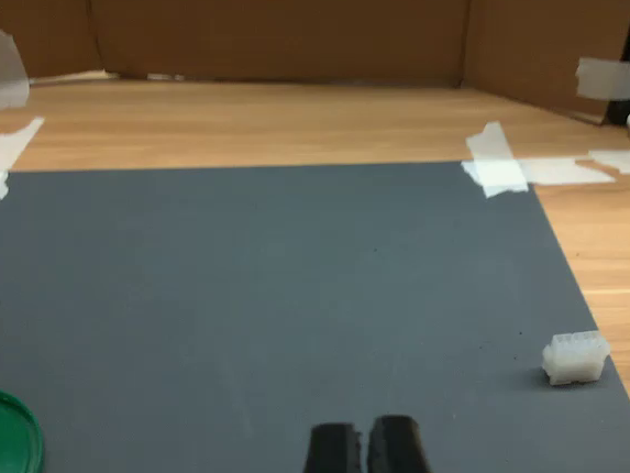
Operator: Is the white terminal near (573, 358) more than 6.1 centimeters in width?
a: No
b: Yes
Robot: a
Operator: Estimate, in the real 3D scene, the distance from the green lid near (7, 446) to the white terminal near (573, 358).
a: 26.0 centimeters
b: 17.1 centimeters
Robot: a
Operator: Tell me the distance from the viewpoint to the white terminal near (573, 358).
a: 19.9 centimeters
b: 31.7 centimeters
Robot: b
